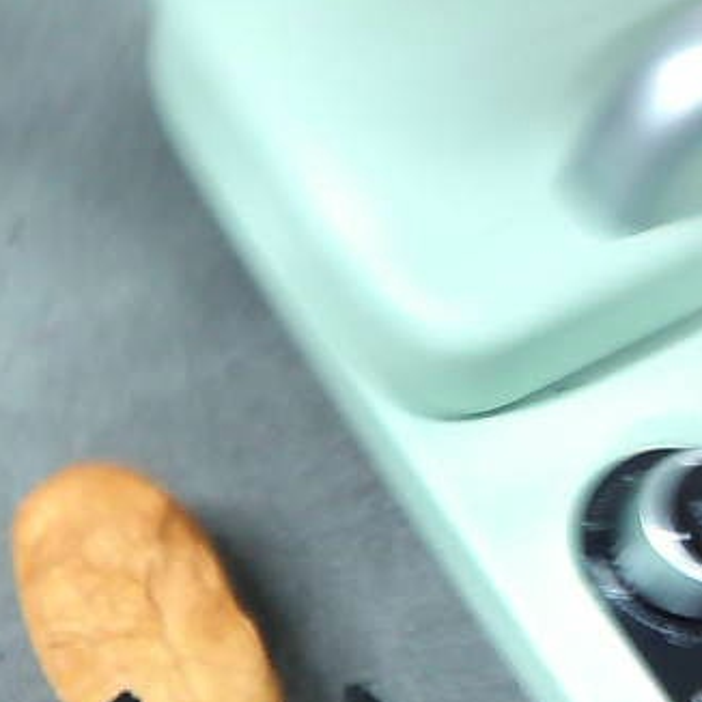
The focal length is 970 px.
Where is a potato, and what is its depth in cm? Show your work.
Pixel: (125, 599)
Endpoints: (53, 685), (231, 590)
Span in the image = sqrt((231 - 53)**2 + (685 - 590)**2) = 202 px
True span ~ 4.7 cm
Distance = focal length * true span / span in the image = 970 * 4.7 / 202 = 22.6 cm
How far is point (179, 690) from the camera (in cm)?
22.3
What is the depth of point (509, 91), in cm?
23.4
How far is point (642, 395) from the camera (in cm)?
23.7
